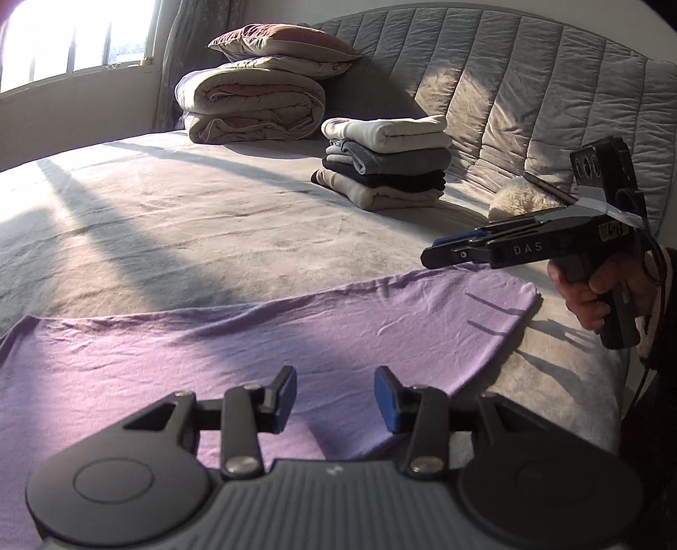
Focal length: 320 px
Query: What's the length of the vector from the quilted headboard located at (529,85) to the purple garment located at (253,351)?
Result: 95.1 cm.
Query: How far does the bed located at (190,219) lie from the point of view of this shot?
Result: 37.1 cm.
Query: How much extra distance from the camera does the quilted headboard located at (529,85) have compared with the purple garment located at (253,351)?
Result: 40.3 cm.
